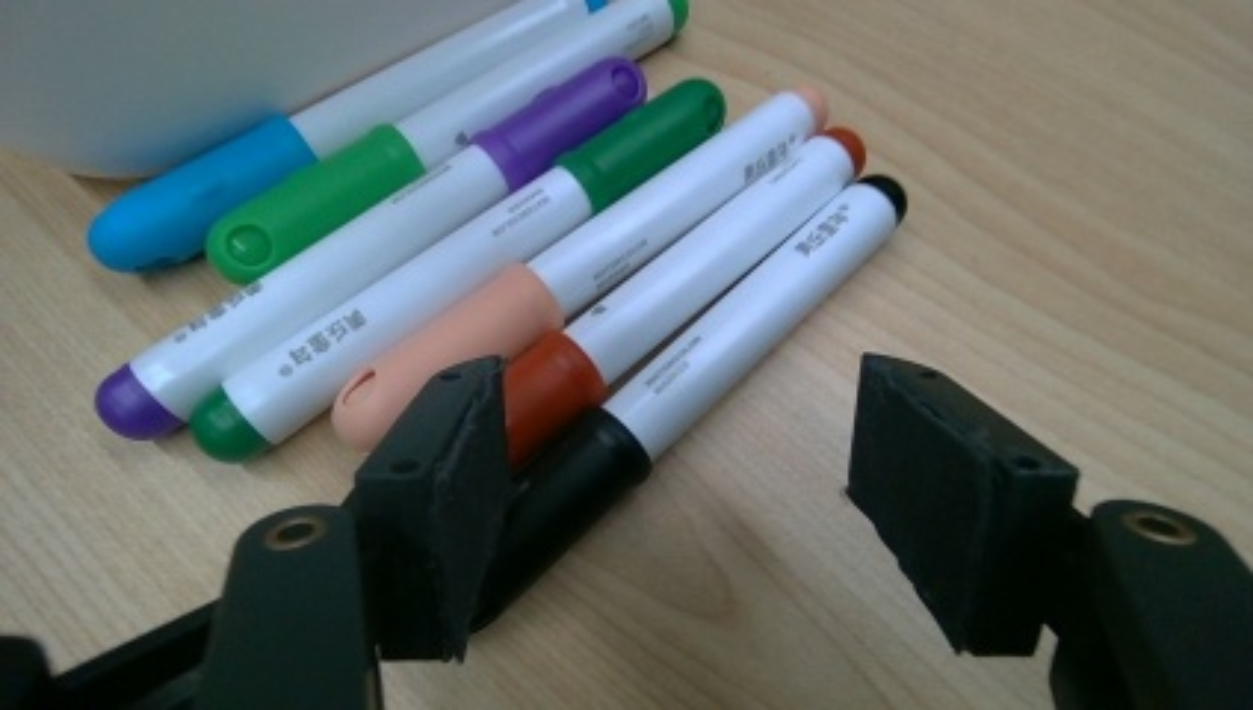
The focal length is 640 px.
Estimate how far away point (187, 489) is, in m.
0.12
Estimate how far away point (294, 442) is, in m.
0.13
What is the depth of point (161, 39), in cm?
11.7
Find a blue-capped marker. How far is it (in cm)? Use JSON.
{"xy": [149, 229], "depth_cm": 13.0}
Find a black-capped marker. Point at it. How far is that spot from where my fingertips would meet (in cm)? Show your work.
Where the fingertips would meet: pixel (676, 392), depth ≈ 11.2 cm
Black-capped marker: pixel (580, 477), depth ≈ 11.5 cm
Forward = object depth - fingertip depth = 11.5 - 11.2 = 0.3 cm
Right of the fingertips ≈ -1.7 cm
Down from the fingertips ≈ 1.5 cm
Distance = √(forward² + right² + down²) = √(0.3² + (-1.7)² + 1.5²) = 2.3 cm
